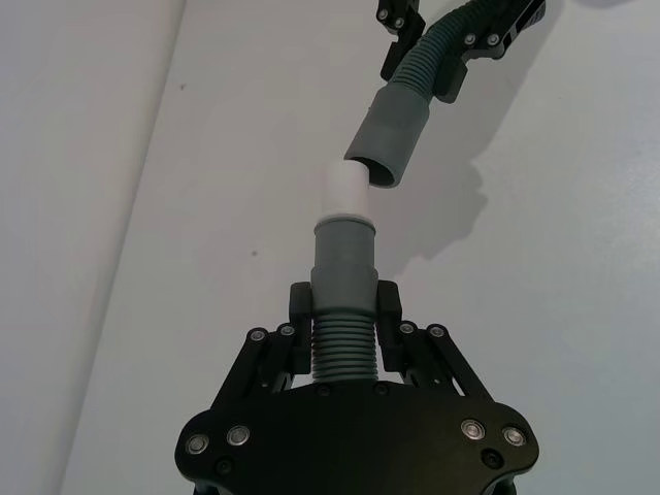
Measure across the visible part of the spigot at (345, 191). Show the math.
Actual span ≈ 1.9 cm
Edges: (323, 191), (368, 191)
Apparent span = 368 - 323 = 45 px
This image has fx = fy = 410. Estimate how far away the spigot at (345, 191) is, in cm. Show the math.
Distance = focal length · actual span / apparent span = 410 · 1.9 / 45 = 17.3 cm
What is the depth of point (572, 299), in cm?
26.1
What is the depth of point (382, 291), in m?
0.16
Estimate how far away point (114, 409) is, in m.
0.35
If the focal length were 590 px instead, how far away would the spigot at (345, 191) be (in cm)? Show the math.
Distance = focal length · actual span / apparent span = 590 · 1.9 / 45 = 24.9 cm
